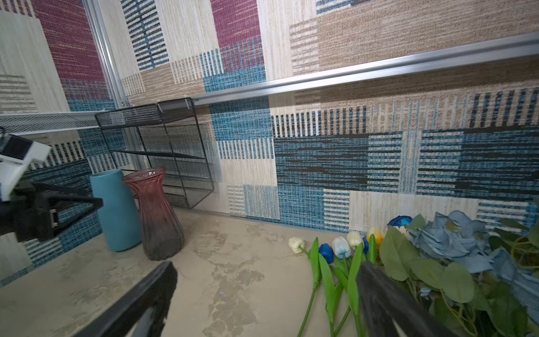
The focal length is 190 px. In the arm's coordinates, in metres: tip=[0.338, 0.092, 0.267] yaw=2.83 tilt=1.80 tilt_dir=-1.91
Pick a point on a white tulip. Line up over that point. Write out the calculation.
White tulip: pixel (296, 242)
Spot straight below the gripper: below the image
Error right in the image ~ 0.055 m
Error up in the image ~ 0.323 m
Image right, in the arm's axes = (cos(yaw), sin(yaw)) = (cos(2.83), sin(2.83)) = (-0.952, 0.307)
Image up, in the arm's axes = (-sin(yaw), cos(yaw)) = (-0.307, -0.952)
Move = error right * image right + error up * image up = 0.055 * (-0.952, 0.307) + 0.323 * (-0.307, -0.952) = (-0.152, -0.291) m
Target = tip + move = (0.338, 0.092) + (-0.152, -0.291) = (0.186, -0.199) m
Distance to move = sqrt((-0.152)**2 + (-0.291)**2) = 0.328 m
Already lined up (within 0.02 m)? 0.328 >= 0.02, so no
